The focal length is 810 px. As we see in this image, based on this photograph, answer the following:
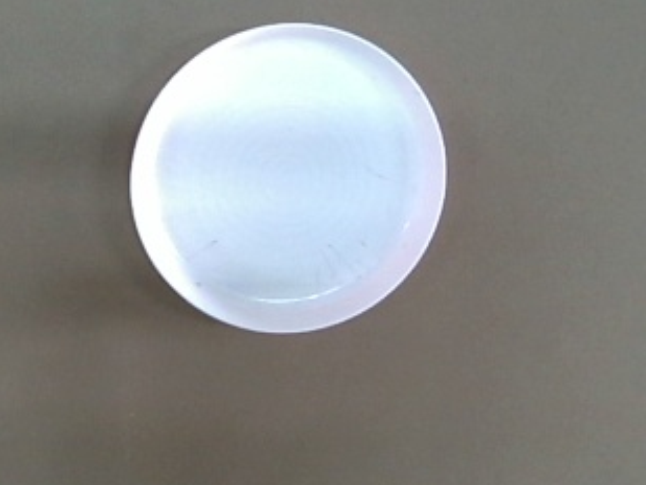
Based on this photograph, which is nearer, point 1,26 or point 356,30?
point 1,26

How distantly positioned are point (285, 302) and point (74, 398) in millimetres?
149

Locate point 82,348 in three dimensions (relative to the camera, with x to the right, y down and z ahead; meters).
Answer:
(-0.151, 0.067, 0.493)

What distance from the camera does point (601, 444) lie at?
58.0 cm

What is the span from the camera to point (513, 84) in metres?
0.495

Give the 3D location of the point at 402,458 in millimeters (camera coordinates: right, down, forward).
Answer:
(51, 145, 557)

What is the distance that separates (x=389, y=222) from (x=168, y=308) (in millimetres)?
145

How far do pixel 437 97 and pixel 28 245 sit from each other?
10.19 inches

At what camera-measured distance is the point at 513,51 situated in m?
0.489

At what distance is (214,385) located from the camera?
0.516 m

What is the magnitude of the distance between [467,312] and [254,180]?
0.163 meters

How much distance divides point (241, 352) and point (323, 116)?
0.157 metres

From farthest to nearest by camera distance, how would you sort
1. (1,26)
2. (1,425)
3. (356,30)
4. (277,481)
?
(277,481) → (1,425) → (356,30) → (1,26)

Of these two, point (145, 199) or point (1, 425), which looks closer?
point (145, 199)

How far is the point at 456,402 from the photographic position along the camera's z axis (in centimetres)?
55.2

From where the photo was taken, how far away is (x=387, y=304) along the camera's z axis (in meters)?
0.522

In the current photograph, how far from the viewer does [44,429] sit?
505 mm

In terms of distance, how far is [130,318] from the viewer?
0.493 m

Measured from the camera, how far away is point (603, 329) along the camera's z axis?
554mm

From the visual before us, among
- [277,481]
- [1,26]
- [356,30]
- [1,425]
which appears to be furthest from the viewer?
[277,481]

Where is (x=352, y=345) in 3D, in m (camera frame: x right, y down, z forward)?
(0.017, 0.066, 0.526)

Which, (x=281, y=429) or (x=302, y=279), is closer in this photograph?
(x=302, y=279)

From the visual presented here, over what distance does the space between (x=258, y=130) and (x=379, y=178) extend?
0.079 metres
